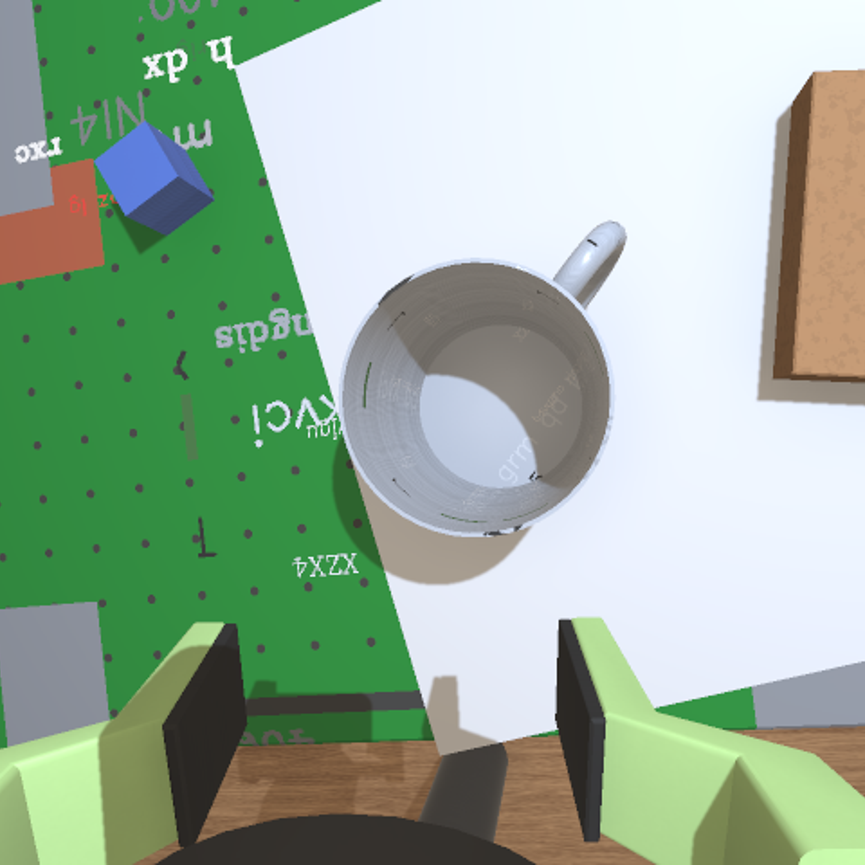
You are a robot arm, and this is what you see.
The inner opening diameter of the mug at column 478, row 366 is 0.083 m.
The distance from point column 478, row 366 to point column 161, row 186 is 0.157 m.
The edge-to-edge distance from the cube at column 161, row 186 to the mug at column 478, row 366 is 0.126 m.
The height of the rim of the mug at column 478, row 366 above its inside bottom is 0.081 m.
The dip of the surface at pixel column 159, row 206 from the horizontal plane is 90 deg.
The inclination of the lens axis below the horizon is 78 deg.
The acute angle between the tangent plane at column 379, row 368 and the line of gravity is 3 deg.
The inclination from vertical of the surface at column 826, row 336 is 90 deg.
